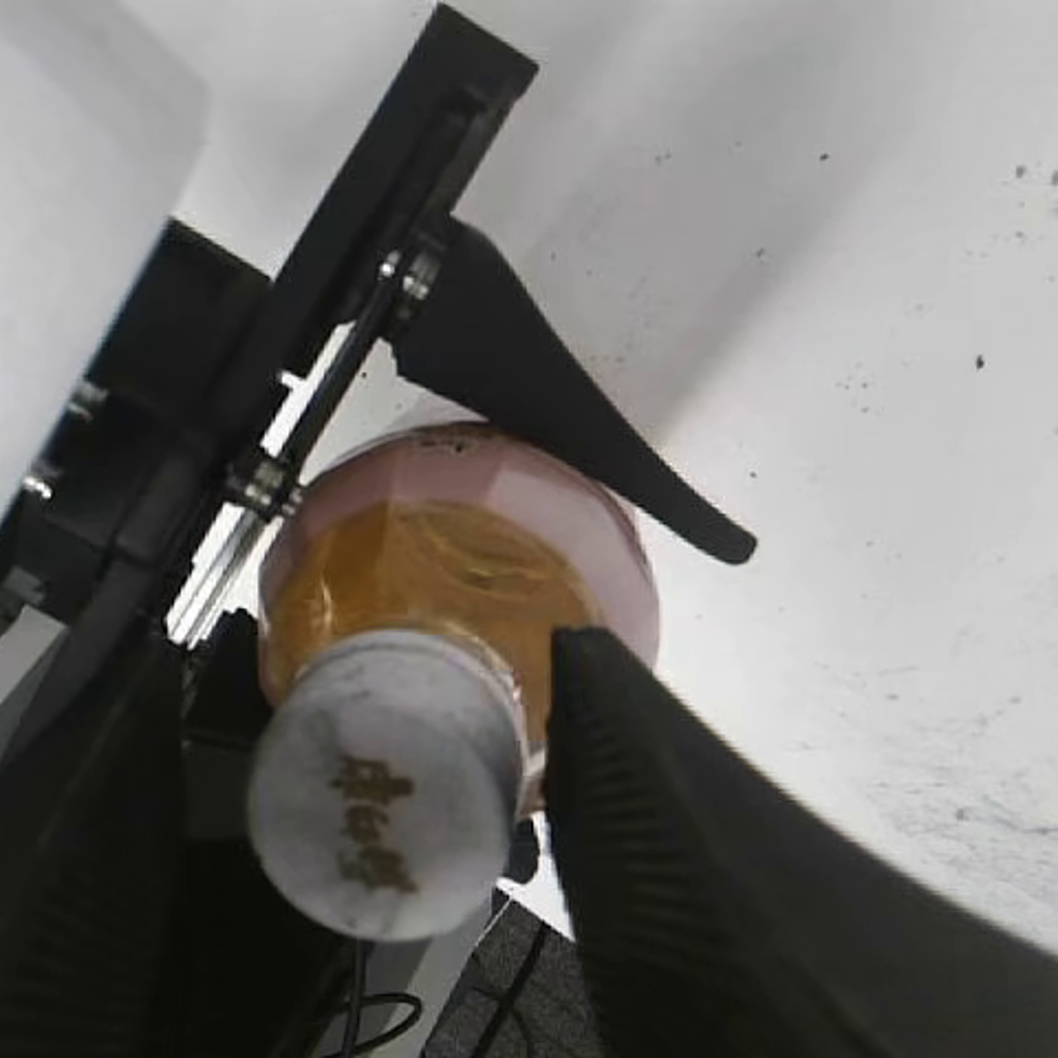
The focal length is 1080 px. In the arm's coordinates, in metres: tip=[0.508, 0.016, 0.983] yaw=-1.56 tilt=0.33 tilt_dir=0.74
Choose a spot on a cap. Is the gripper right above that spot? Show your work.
Cap: pixel (384, 805)
Going straight down, the gripper lands at: (367, 714)
Error right in the image: about 0.003 m
Error up in the image: about -0.008 m
Image right, in the arm's axes = (cos(yaw), sin(yaw)) = (cos(-1.56), sin(-1.56)) = (0.011, -1.000)
Image up, in the arm's axes = (-sin(yaw), cos(yaw)) = (1.000, 0.011)
Move = error right * image right + error up * image up = 0.003 * (0.011, -1.000) + (-0.008) * (1.000, 0.011) = (-0.008, -0.003) m
Target = tip + move = (0.508, 0.016) + (-0.008, -0.003) = (0.500, 0.013) m
Length of the move = sqrt((-0.008)^2 + (-0.003)^2) = 0.009 m
Lined up (within 0.02 m)? 0.009 < 0.02, so yes
